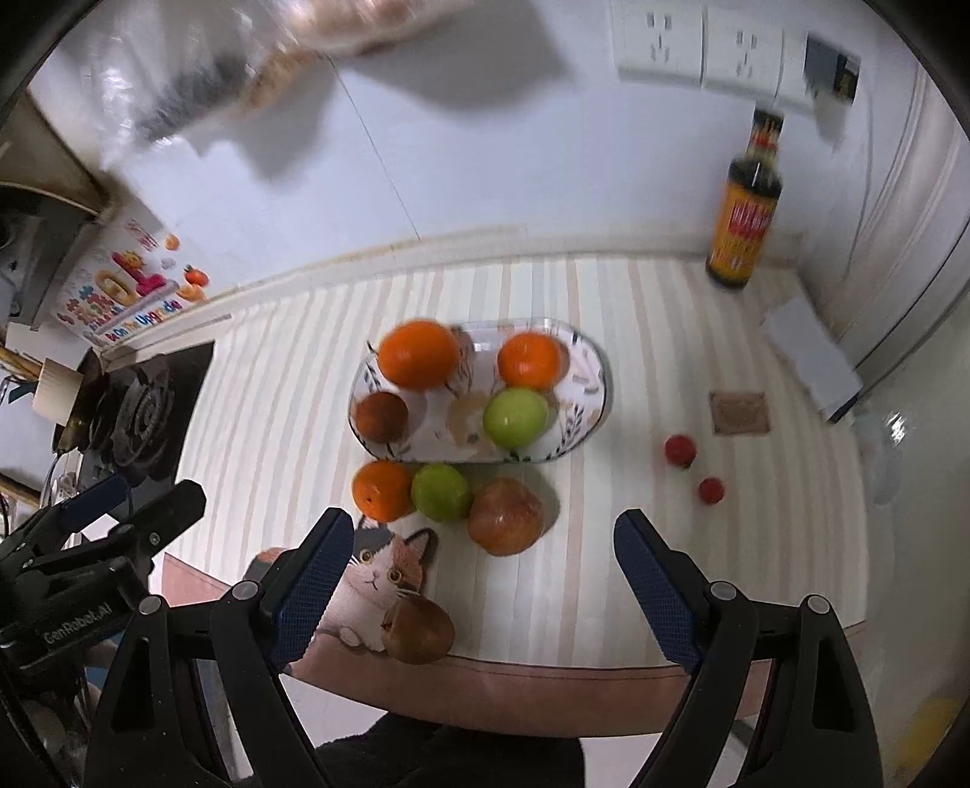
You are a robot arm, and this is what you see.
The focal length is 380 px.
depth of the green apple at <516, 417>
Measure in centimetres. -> The green apple at <516, 417> sits about 32.1 centimetres away.
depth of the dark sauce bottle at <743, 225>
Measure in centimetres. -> The dark sauce bottle at <743, 225> sits about 29.1 centimetres away.
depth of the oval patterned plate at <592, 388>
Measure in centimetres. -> The oval patterned plate at <592, 388> sits about 35.4 centimetres away.
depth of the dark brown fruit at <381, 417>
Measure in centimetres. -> The dark brown fruit at <381, 417> sits about 35.6 centimetres away.
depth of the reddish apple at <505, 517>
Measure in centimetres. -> The reddish apple at <505, 517> sits about 28.8 centimetres away.
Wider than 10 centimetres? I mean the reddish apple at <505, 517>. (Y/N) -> N
